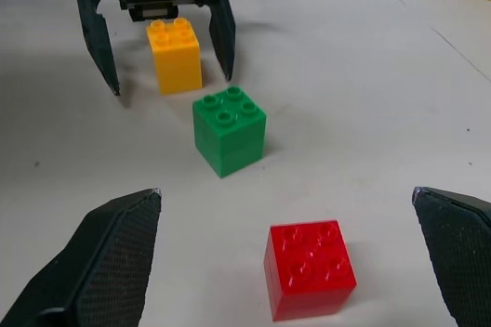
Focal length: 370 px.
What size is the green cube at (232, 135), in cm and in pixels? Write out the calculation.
True size ≈ 4.4 cm
Opposite edges: (213, 95), (247, 164)
Size in the image = sqrt((247 - 213)^2 + (164 - 95)^2) = 77 px
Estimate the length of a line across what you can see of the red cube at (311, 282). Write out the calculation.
True size ≈ 3.9 cm
Opposite edges: (304, 224), (315, 315)
Size in the image = sqrt((315 - 304)^2 + (315 - 224)^2) = 92 px
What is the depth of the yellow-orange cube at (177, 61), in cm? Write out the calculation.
True size ≈ 4.4 cm
Opposite edges: (170, 23), (183, 91)
Size in the image = sqrt((183 - 170)^2 + (91 - 23)^2) = 69 px
Distance from the camera = focal length * true size / size in the image = 370 * 4.4 / 69 = 23.6 cm
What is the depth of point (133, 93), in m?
0.25
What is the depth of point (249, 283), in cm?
17.1
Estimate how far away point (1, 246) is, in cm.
17.4
